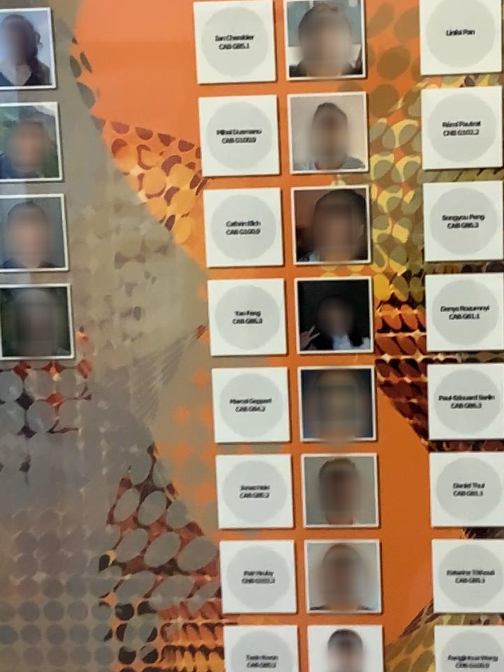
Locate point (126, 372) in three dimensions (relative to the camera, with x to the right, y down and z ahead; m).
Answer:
(-0.12, 0.04, 1.12)

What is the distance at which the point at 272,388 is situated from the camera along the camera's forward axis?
3.61 ft

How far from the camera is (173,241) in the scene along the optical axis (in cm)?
109

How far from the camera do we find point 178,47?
1051mm

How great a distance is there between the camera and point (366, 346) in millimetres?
1079

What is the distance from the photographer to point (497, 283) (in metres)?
1.05

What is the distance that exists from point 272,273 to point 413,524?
0.93 ft

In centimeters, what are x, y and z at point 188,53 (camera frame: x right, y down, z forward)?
(-6, -27, 105)

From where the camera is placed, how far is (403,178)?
1043 millimetres

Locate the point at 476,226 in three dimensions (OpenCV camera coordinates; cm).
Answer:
(21, -10, 104)

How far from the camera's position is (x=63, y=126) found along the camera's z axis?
1.08m

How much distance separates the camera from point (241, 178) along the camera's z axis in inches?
42.0

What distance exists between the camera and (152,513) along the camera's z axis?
3.75 ft
